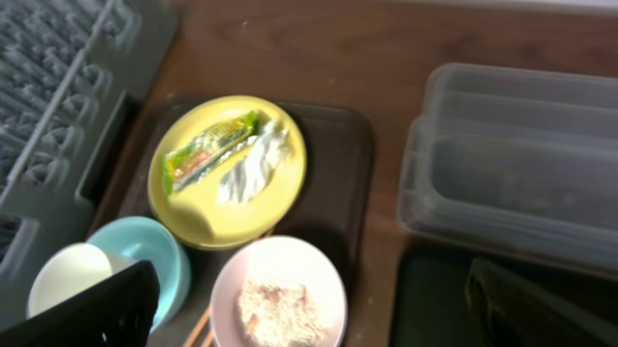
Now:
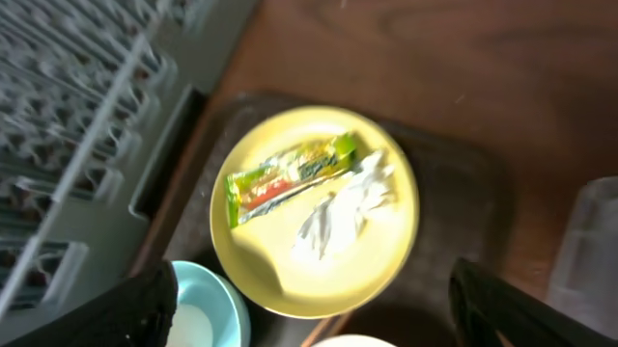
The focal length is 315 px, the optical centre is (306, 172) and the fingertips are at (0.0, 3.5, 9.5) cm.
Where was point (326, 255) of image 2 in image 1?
[244, 198]
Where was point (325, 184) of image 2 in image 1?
[239, 150]
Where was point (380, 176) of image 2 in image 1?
[278, 135]
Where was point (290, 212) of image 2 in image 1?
[214, 175]
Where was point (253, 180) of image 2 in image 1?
[183, 157]
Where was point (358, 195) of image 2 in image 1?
[261, 148]
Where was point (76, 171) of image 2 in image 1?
[28, 155]
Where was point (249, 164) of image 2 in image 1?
[179, 144]
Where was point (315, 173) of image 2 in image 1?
[230, 142]
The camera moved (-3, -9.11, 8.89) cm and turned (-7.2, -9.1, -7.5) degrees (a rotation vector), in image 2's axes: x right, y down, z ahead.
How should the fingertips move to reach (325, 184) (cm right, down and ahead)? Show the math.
Match in image 1: (239, 150)
Lens distortion: small
Corrected for the turn = (239, 150) rotated by (7.2, 9.1, 7.5) degrees = (295, 105)
Disparity in y = 105 - 184 = -79 px
Pixels from centre = 105 - 172 = -67 px
Depth = (focal length × move down - pixels from centre × move ahead) / disparity = (315 × (-9.11) - (-67) × 8.89) / (-79) = (-2869.65 - (-595.63)) / (-79) = -2274.02 / (-79) = 28.8 cm
Right of the camera = (x - centre x) × depth / focal length = (325 - 306) × 28.8 / 315 = 1.7 cm
Down from the camera = (y - centre y) × depth / focal length = (184 - 172) × 28.8 / 315 = 1.1 cm
From the fingertips = (right, down, depth) - fingertips = (1.7, 1.1, 28.8) - (0.0, 3.5, 9.5) = (1.7, -2.4, 19.3) cm
Would closing now pinch that exact spot? no
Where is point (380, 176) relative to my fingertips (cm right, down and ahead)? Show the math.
Match in image 1: (278, 135)
Lens distortion: small
Corrected for the turn = (278, 135) rotated by (7.2, 9.1, 7.5) degrees = (336, 94)
Disparity in y = 94 - 176 = -82 px
Pixels from centre = 94 - 172 = -78 px
Depth = (focal length × move down - pixels from centre × move ahead) / disparity = (315 × (-9.11) - (-78) × 8.89) / (-82) = (-2869.65 - (-693.42)) / (-82) = -2176.23 / (-82) = 26.5 cm
Right of the camera = (x - centre x) × depth / focal length = (380 - 306) × 26.5 / 315 = 6.2 cm
Down from the camera = (y - centre y) × depth / focal length = (176 - 172) × 26.5 / 315 = 0.3 cm
From the fingertips = (right, down, depth) - fingertips = (6.2, 0.3, 26.5) - (0.0, 3.5, 9.5) = (6.2, -3.2, 17.0) cm
Would closing now pinch that exact spot? no
